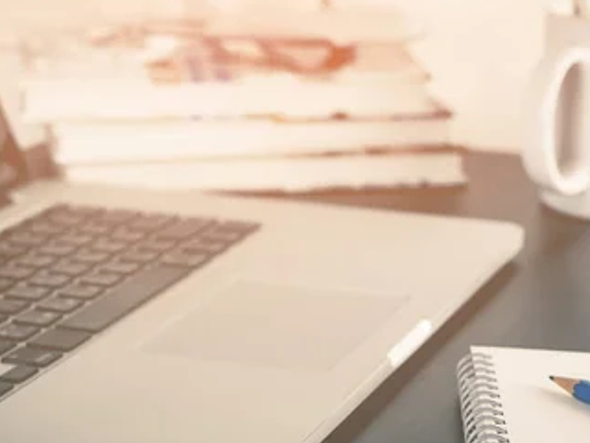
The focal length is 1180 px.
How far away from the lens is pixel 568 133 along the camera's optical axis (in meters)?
0.85

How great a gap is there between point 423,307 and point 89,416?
0.69 feet

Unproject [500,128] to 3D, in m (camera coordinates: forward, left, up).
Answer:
(1.06, -0.18, 0.08)

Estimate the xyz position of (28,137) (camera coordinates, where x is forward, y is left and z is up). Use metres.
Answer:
(1.15, 0.26, 0.08)

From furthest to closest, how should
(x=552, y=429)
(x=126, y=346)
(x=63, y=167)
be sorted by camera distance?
(x=63, y=167)
(x=126, y=346)
(x=552, y=429)

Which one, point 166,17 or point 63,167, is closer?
point 63,167

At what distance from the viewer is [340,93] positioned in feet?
2.93

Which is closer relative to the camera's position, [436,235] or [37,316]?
[37,316]

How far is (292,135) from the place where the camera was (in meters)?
0.91

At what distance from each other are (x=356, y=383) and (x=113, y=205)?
363 mm

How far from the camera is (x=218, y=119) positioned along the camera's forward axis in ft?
3.00

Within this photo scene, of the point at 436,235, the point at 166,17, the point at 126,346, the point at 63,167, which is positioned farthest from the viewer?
the point at 166,17

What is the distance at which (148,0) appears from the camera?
3.75 ft

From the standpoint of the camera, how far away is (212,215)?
854 millimetres

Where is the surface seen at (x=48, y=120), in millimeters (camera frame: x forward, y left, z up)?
(914, 190, 77)

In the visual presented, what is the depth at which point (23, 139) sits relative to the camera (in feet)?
3.75

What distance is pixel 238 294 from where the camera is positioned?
70 cm

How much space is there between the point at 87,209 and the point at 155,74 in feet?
0.40

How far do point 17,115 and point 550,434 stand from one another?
0.78 metres

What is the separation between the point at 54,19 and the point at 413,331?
0.68 meters

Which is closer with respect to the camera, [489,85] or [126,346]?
[126,346]

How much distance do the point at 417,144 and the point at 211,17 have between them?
234mm

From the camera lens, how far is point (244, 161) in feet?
3.04
